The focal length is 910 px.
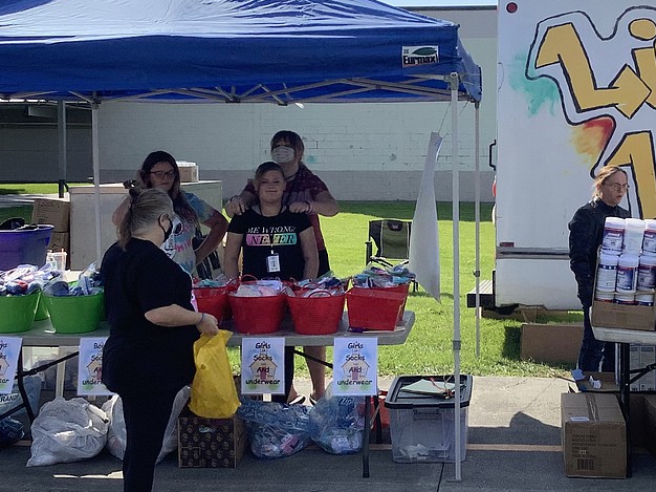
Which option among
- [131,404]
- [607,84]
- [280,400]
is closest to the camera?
[131,404]

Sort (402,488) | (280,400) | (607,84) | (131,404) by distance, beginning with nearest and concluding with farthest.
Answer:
(131,404), (402,488), (280,400), (607,84)

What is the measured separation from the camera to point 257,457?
537 cm

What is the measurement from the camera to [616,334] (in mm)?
4612

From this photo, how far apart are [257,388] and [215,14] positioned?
6.76ft

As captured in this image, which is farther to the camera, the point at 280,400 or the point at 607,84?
the point at 607,84

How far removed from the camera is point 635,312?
4572 millimetres

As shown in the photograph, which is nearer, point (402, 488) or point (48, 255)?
point (402, 488)

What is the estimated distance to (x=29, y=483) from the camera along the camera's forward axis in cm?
511

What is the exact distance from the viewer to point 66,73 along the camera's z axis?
15.7ft

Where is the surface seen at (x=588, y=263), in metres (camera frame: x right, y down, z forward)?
(1.81, 0.12, 6.22)

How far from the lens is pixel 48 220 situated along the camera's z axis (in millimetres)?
8309

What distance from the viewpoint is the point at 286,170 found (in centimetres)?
601

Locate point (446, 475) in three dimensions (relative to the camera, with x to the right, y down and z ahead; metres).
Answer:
(0.65, 1.25, 5.01)

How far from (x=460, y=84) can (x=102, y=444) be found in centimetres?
295

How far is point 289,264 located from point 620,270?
2116mm

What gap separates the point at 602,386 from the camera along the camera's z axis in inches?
220

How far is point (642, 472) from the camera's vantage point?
4.96 meters

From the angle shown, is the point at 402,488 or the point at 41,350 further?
the point at 41,350

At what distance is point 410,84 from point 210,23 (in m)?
1.55

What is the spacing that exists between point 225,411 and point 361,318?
857 millimetres

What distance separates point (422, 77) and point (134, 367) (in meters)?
2.05

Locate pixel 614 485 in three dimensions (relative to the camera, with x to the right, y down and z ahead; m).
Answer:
(1.51, 1.26, 4.76)
